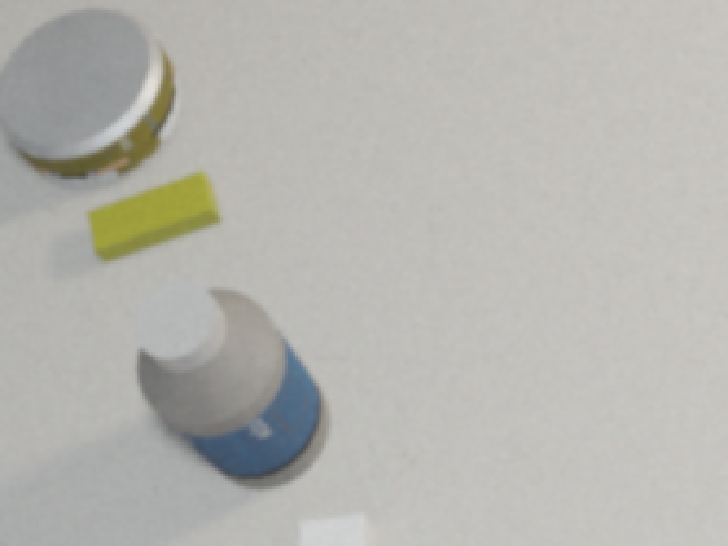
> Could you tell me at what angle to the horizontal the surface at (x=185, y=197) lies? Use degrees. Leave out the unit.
0
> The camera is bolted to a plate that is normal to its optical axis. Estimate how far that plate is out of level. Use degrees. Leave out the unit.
29
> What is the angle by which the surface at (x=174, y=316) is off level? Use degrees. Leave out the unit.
0
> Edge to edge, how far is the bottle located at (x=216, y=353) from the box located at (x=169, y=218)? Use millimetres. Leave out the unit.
76
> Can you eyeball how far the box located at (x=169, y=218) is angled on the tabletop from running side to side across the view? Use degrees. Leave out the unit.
15
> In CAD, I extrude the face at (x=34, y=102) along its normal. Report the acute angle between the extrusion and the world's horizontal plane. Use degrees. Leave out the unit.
90
